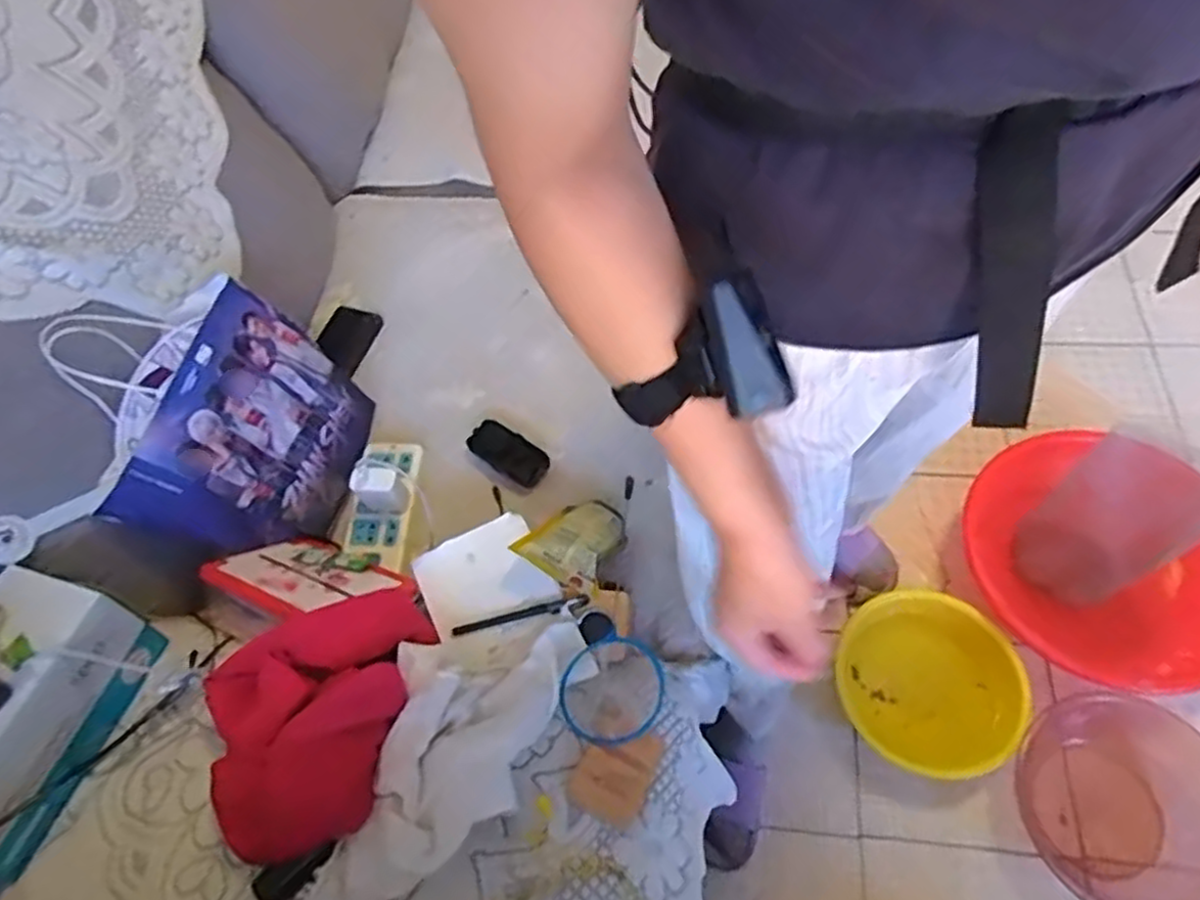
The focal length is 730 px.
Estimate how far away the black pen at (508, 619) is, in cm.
73.6
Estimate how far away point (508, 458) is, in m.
0.904
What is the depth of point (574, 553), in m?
0.777
